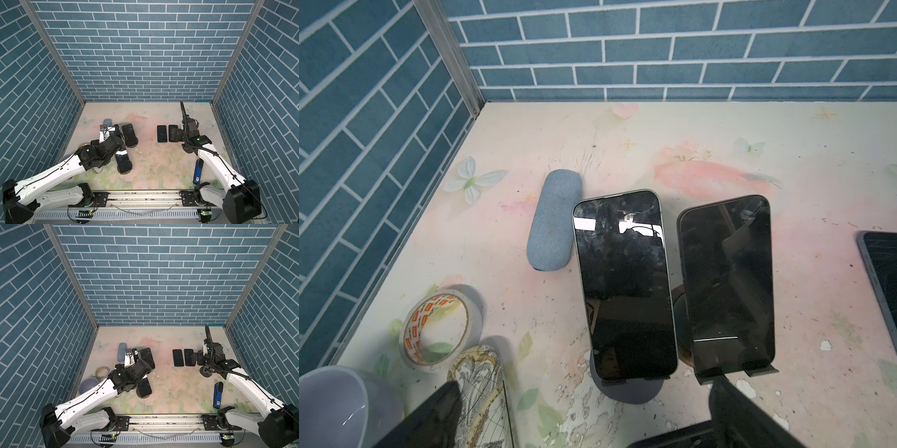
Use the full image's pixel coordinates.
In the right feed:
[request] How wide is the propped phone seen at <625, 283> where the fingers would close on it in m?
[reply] 0.069
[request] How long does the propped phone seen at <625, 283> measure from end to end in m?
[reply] 0.144
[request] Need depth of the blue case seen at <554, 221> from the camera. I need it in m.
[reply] 0.349
